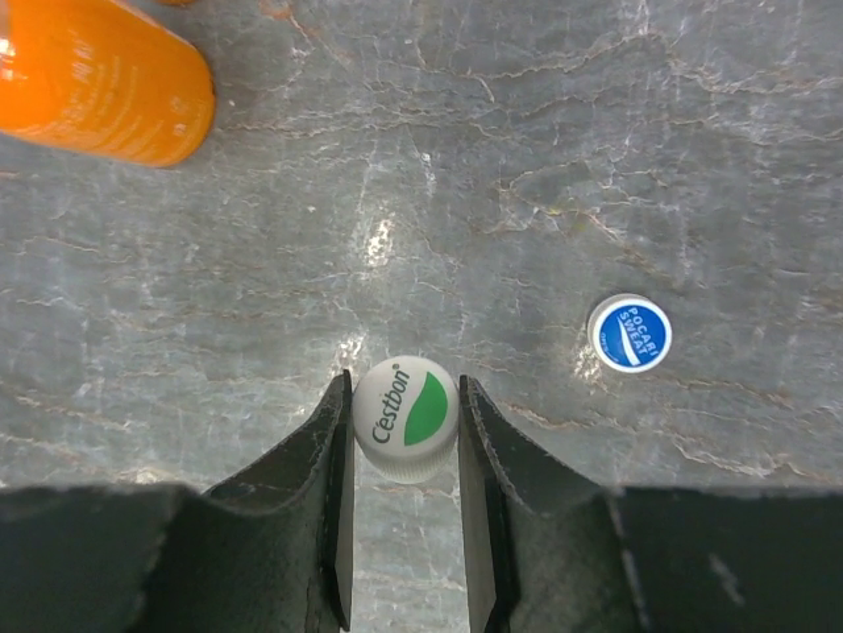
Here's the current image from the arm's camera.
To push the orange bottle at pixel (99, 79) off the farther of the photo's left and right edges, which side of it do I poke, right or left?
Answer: left
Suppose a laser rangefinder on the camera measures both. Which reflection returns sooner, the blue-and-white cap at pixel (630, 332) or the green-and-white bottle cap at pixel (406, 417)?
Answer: the green-and-white bottle cap
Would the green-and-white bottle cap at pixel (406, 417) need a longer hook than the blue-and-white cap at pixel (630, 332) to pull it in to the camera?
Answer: no
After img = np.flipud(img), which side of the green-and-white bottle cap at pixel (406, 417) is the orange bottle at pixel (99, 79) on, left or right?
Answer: left
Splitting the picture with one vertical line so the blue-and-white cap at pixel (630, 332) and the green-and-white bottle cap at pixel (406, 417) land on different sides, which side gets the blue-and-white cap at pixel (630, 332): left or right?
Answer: right
